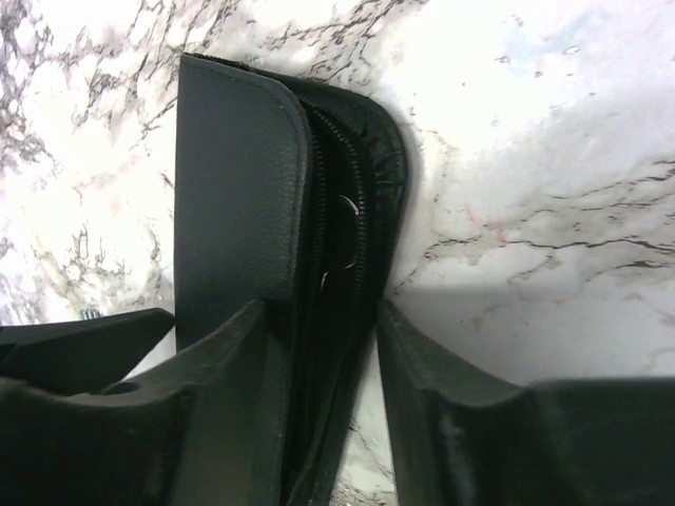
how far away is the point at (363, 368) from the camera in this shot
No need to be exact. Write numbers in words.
Sixteen centimetres.
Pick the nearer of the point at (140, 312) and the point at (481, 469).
The point at (481, 469).
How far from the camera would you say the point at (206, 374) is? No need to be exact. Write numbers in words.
Eight centimetres.
